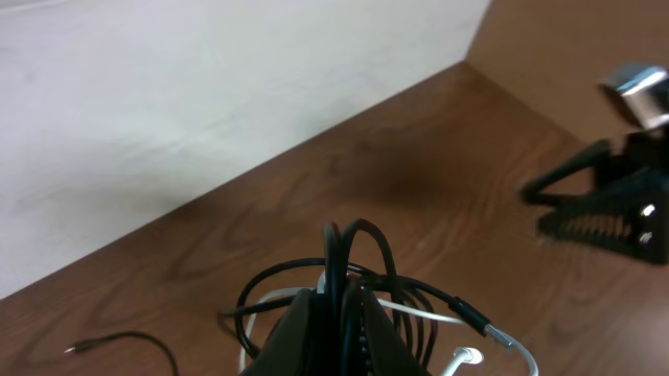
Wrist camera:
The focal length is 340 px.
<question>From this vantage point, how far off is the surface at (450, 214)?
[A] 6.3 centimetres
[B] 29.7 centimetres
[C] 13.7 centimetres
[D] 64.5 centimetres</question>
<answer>D</answer>
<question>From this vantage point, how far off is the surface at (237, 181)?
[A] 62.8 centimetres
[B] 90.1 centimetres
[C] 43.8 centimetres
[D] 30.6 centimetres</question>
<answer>A</answer>
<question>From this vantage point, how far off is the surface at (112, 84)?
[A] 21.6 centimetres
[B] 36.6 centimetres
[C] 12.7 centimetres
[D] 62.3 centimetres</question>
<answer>B</answer>
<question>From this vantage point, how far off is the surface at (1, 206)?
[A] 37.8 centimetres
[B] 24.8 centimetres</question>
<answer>A</answer>
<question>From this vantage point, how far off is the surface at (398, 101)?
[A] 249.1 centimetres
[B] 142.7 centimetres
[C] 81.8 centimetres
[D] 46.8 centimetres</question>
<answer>C</answer>
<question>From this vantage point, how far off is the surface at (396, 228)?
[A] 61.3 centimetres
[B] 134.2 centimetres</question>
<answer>A</answer>
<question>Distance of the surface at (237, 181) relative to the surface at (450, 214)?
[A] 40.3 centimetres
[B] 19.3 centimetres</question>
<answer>A</answer>
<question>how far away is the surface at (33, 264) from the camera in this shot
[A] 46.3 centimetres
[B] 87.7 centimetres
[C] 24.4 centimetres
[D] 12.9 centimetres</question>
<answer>A</answer>
